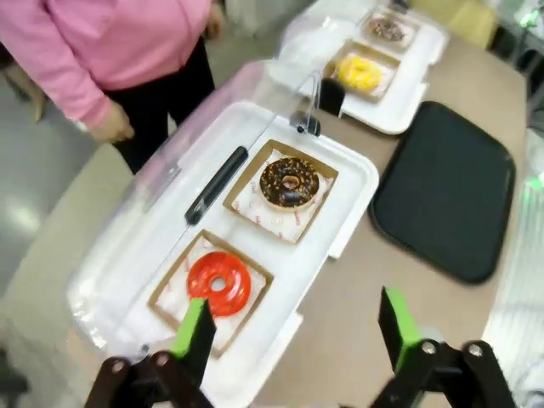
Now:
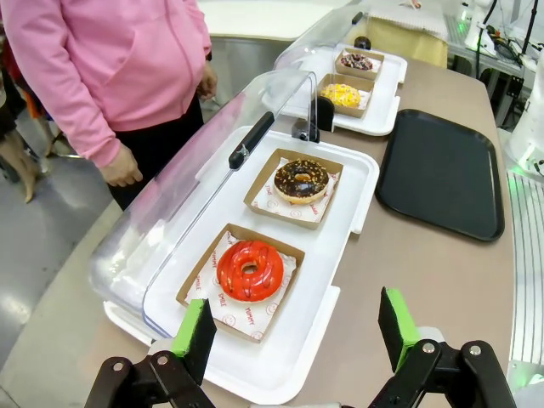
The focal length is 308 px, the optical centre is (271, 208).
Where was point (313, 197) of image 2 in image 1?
[297, 208]
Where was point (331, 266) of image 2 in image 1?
[300, 288]
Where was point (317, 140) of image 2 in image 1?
[317, 134]
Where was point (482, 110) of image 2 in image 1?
[514, 115]
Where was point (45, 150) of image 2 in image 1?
hidden
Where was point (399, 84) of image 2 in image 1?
[429, 66]
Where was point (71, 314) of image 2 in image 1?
[72, 240]
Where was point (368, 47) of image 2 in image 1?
[404, 10]
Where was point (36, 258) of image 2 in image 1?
[41, 182]
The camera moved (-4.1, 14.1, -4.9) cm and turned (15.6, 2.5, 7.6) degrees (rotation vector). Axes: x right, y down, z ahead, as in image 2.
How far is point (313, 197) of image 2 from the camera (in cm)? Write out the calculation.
In image 1: (297, 208)
Lens distortion: small
Without the rotation = (297, 208) rotated by (-15.6, -2.5, -7.6) degrees = (290, 291)
Parallax in y = 291 − 197 = 94 px
Pixels from centre = 291 − 208 = 83 px
Depth = (focal length × move down − pixels from centre × move ahead) ÷ parallax = (308 × 14.1 − 83 × (-4.9)) ÷ 94 = (4342.8 − (-406.7)) ÷ 94 = 4749.5 ÷ 94 = 50.5 cm
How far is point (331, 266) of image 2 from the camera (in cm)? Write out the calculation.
In image 1: (300, 288)
Lens distortion: small
Without the rotation = (300, 288) rotated by (-15.6, -2.5, -7.6) degrees = (307, 382)
Parallax in y = 382 − 266 = 116 px
Pixels from centre = 382 − 208 = 174 px
Depth = (focal length × move down − pixels from centre × move ahead) ÷ parallax = (308 × 14.1 − 174 × (-4.9)) ÷ 116 = (4342.8 − (-852.6)) ÷ 116 = 5195.4 ÷ 116 = 44.8 cm
